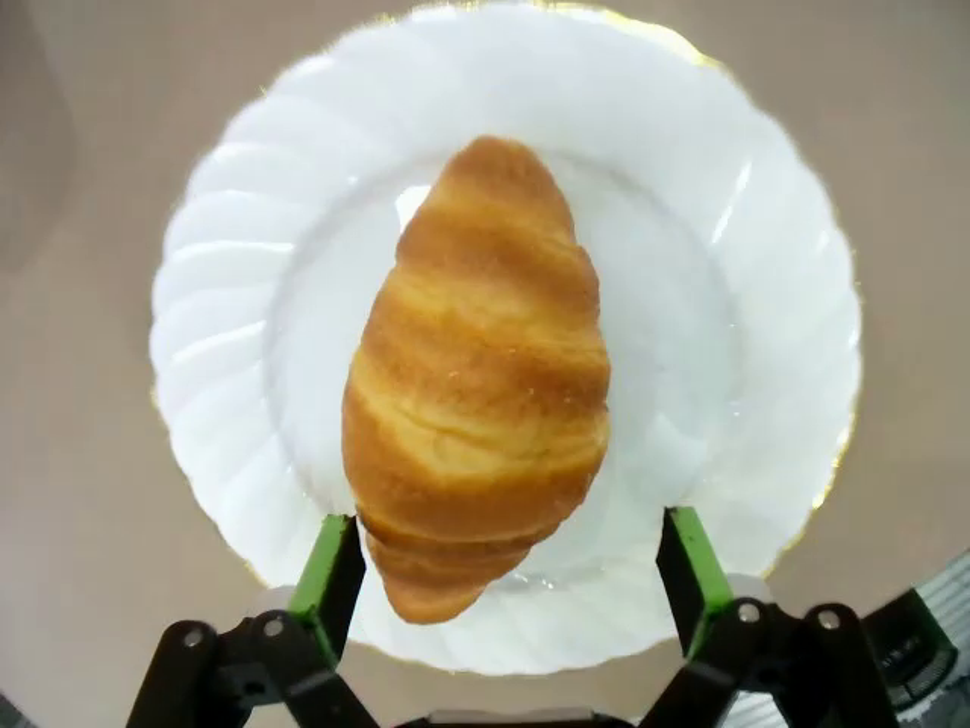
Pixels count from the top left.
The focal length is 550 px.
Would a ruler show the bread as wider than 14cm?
nope
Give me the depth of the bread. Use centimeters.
The bread sits about 11.6cm away.
